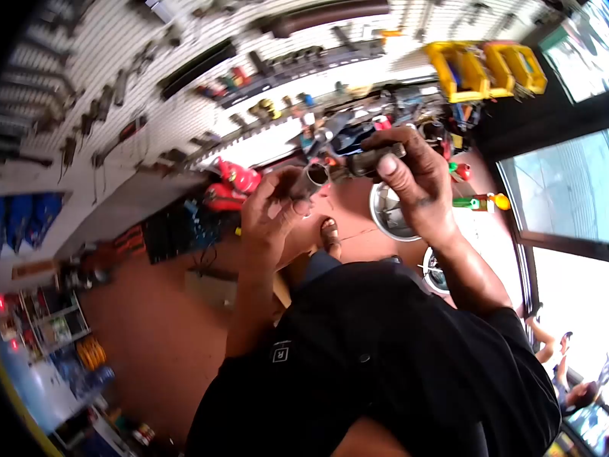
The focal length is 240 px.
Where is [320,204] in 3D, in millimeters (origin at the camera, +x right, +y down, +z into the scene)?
(95, -139, 1377)

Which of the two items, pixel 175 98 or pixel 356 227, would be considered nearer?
pixel 175 98

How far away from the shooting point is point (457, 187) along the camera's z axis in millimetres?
1161

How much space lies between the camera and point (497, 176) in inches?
44.33

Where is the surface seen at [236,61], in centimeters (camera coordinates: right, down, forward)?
(-15.2, -34.7, 38.3)

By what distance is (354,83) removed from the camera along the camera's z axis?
0.622 meters

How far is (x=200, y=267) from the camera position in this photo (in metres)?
1.139

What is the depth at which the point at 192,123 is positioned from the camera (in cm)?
56.9

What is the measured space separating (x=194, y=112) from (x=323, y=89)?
0.377m

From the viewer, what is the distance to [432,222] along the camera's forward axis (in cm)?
20.3

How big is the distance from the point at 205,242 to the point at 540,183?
2222 mm

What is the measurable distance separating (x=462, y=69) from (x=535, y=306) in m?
1.898

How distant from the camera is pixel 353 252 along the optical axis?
1.280 m

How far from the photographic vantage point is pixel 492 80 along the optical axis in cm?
41.9

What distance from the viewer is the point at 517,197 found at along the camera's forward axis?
3.498 ft

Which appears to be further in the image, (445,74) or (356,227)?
(356,227)

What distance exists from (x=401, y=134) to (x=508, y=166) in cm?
154.6

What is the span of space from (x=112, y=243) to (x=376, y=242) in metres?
1.802

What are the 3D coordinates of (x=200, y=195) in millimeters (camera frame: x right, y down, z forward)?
(-537, -166, 1112)

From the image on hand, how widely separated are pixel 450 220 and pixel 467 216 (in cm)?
142.8
